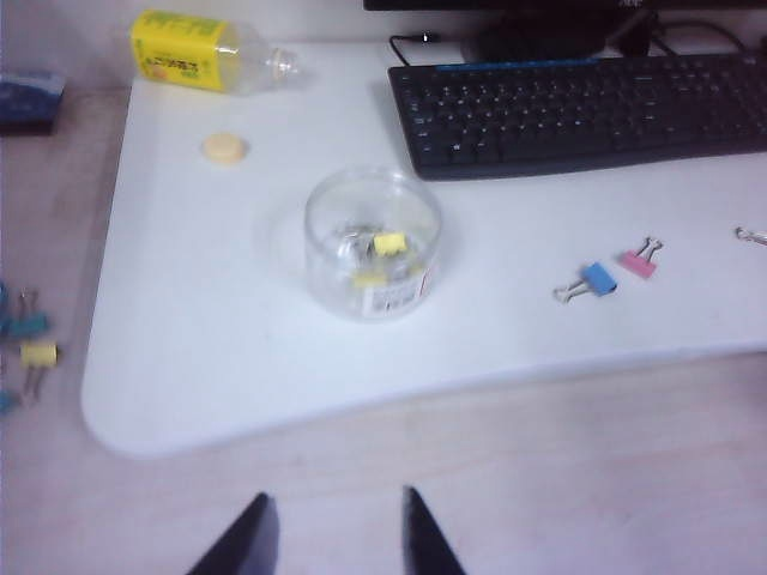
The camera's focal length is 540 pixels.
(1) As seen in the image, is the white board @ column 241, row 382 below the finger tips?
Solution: no
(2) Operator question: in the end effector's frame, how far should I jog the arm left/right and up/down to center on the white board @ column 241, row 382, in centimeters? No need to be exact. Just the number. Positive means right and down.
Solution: -9, 15
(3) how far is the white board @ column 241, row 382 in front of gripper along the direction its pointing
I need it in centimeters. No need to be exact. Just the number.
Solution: 22
